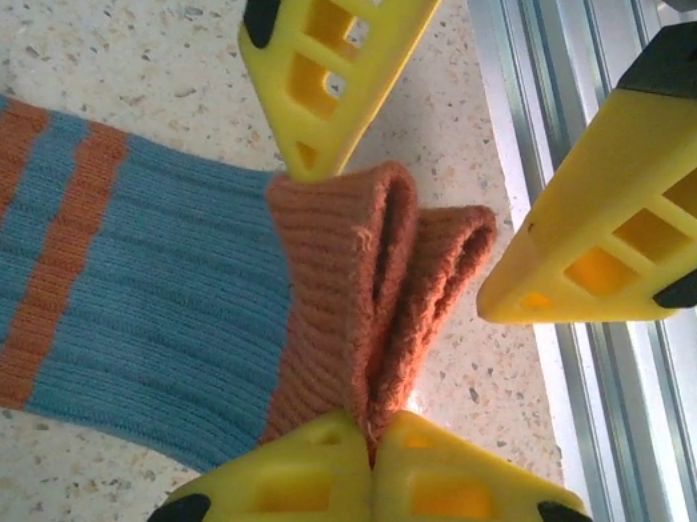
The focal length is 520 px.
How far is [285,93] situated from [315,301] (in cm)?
3.9

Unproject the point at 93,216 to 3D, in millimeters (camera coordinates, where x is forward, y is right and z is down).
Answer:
(134, -65, -11)

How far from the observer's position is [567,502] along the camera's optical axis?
0.202 feet

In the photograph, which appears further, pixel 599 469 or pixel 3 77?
pixel 599 469

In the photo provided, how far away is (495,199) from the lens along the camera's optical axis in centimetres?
18.7

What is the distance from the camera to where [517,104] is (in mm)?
205

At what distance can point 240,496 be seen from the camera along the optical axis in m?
0.065

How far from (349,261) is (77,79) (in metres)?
0.111

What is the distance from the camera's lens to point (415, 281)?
8.4cm

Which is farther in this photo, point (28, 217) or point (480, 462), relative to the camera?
point (28, 217)

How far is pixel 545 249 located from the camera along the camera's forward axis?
3.97 inches

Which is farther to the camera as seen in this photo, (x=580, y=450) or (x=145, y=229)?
(x=580, y=450)

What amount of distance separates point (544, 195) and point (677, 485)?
0.159m

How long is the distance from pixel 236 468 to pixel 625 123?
0.094 metres

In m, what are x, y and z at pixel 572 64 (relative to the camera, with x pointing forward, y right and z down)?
(0.211, 0.093, -0.082)

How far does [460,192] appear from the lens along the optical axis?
7.20 inches

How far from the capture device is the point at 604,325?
0.692 feet

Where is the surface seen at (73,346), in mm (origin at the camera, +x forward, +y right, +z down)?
(128, -67, 21)

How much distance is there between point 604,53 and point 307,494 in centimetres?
22.2

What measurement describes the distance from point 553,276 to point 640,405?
5.53 inches

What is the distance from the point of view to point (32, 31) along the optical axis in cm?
14.3

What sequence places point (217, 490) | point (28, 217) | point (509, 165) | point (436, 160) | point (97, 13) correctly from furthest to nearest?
point (509, 165)
point (436, 160)
point (97, 13)
point (28, 217)
point (217, 490)

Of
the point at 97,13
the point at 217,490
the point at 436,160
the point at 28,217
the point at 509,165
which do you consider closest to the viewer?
the point at 217,490
